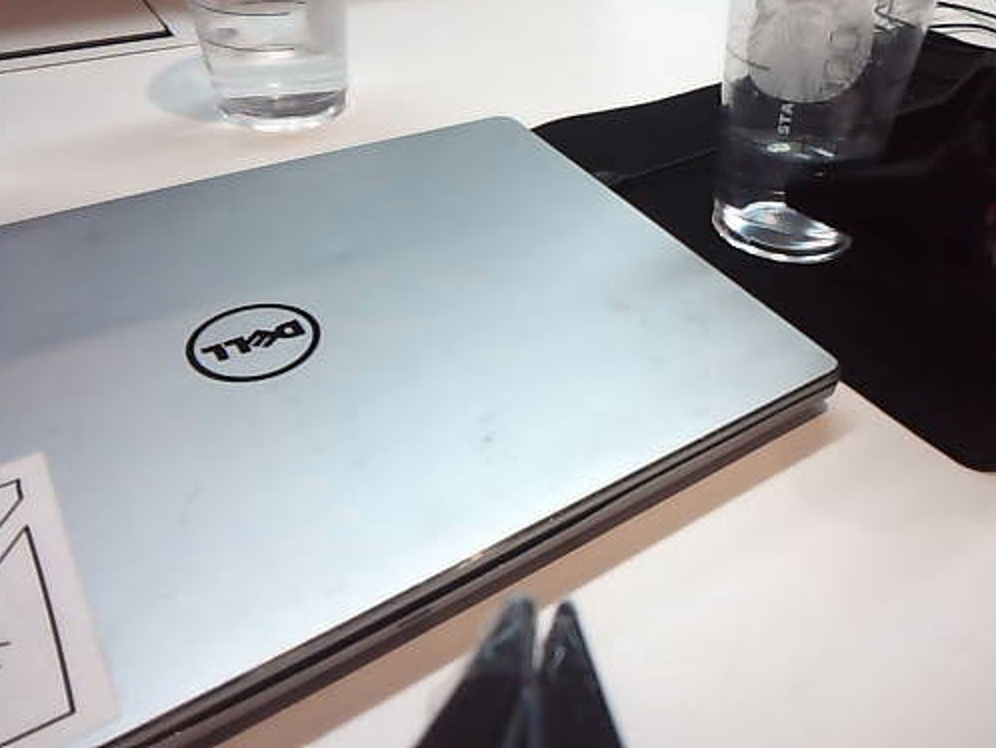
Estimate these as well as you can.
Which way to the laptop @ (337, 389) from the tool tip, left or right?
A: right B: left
B: left
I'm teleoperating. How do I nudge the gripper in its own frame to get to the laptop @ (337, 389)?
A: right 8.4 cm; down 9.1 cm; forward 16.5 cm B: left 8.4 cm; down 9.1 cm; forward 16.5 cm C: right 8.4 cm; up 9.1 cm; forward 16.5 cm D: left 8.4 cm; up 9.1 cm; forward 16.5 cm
B: left 8.4 cm; down 9.1 cm; forward 16.5 cm
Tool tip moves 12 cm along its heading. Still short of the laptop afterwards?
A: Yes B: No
A: Yes
